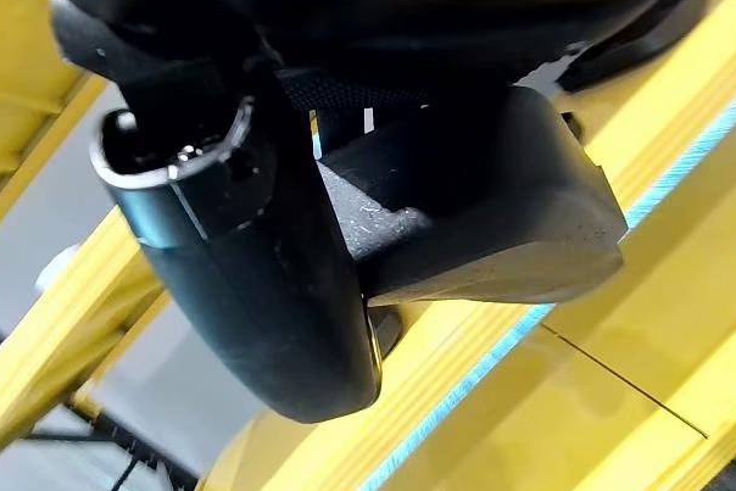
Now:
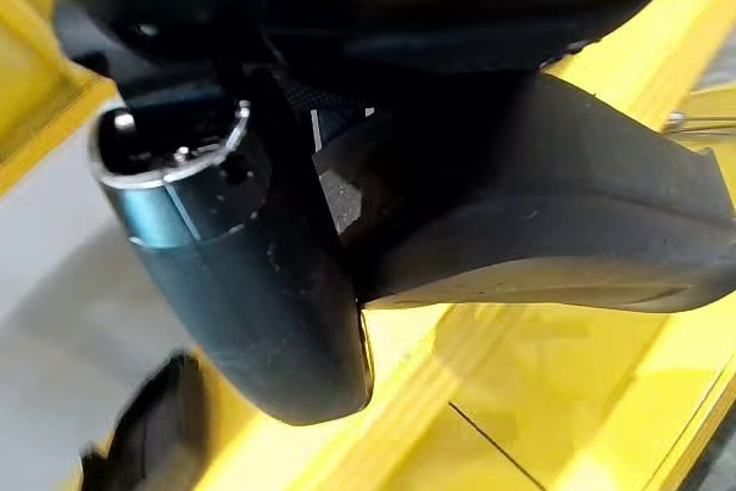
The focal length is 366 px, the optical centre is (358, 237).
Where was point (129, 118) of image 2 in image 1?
on the gripper
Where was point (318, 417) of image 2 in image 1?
on the gripper
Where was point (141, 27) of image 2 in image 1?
on the gripper
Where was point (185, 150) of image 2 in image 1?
on the gripper
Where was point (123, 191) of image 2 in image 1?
on the gripper
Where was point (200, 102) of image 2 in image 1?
on the gripper
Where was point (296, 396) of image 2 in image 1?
on the gripper
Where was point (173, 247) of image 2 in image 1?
on the gripper
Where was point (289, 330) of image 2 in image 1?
on the gripper
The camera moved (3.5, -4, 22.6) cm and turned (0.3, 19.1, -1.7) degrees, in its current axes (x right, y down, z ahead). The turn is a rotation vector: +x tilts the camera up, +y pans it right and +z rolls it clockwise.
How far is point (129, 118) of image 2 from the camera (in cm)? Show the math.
In image 1: it moves with the camera, so can't triangulate
Depth by eye: about 5.4 cm
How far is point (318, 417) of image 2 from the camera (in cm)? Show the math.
In image 1: it moves with the camera, so can't triangulate
Depth by eye: about 7.7 cm
